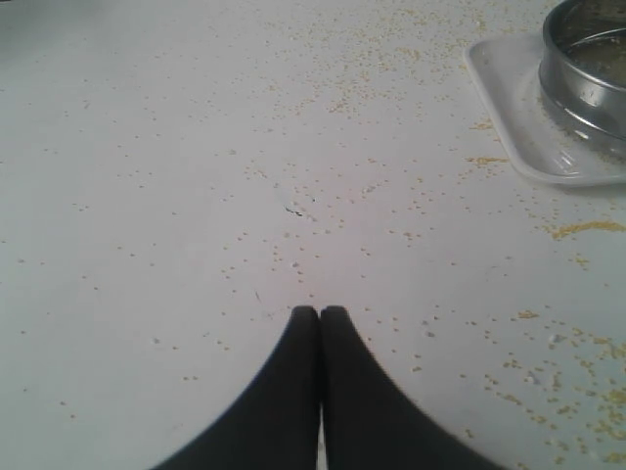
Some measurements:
Q: The gripper needs to line up with the white tray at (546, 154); what side-to-side move does that take in centimetres? A rough figure will do.
A: Right by 16 cm.
Q: How much further along its pointing direction must the tool tip go to reach the level of the white tray in centimetres? A rough figure will do.
A: 23 cm.
